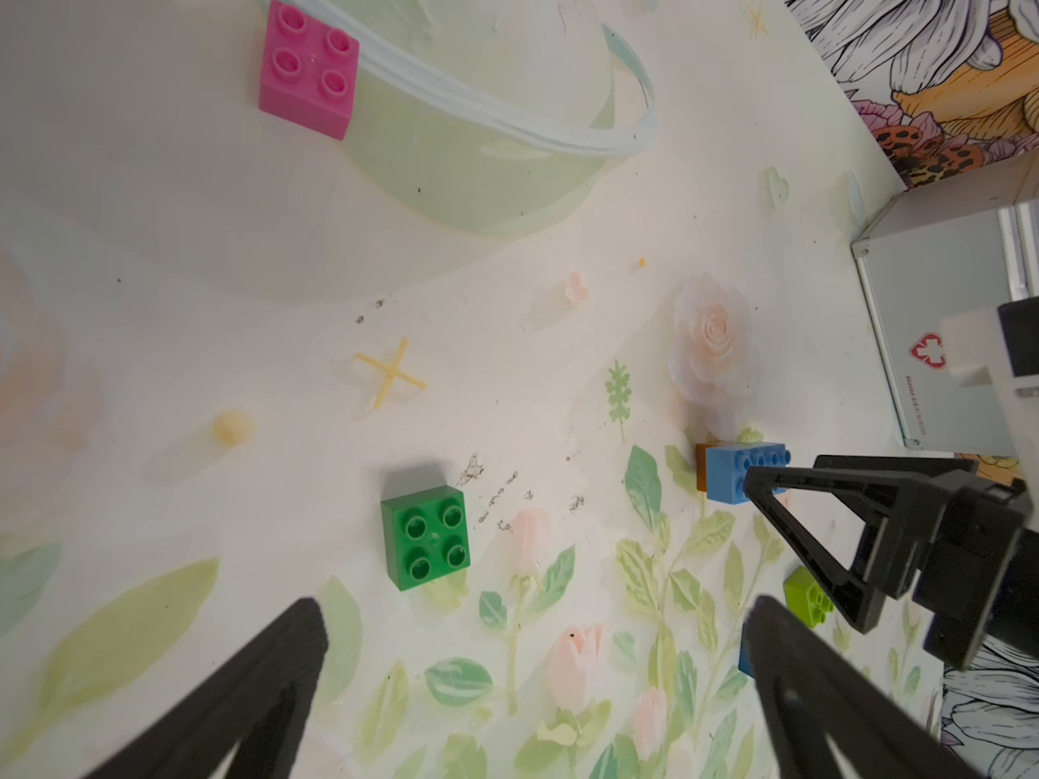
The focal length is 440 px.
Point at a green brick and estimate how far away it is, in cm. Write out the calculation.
Position in the image: (428, 537)
Endpoints: (385, 542), (467, 533)
Apparent span = sqrt((467 - 385)^2 + (542 - 533)^2) = 82 px
Physical span: about 3.4 cm
Depth = focal length * physical span / apparent span = 440 * 3.4 / 82 = 18.2 cm
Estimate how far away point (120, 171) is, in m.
0.15
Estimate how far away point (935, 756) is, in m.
0.06
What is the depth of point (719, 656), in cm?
31.9
